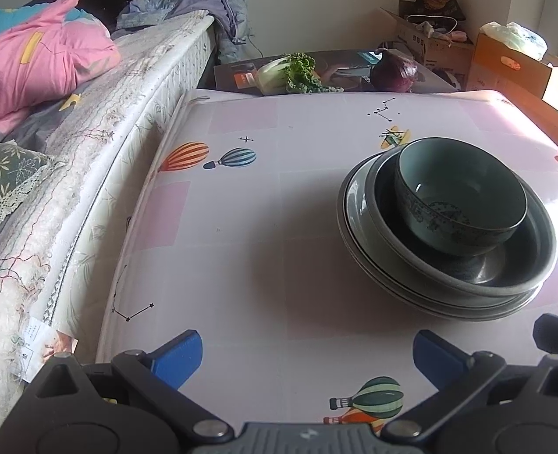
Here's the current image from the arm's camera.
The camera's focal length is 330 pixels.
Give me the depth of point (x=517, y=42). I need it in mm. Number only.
701
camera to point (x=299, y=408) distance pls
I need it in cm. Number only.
19.2
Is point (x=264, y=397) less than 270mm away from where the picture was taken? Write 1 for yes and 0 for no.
1
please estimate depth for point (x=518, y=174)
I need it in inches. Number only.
13.5
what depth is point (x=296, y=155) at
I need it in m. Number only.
0.383
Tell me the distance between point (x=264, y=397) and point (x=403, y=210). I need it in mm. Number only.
169
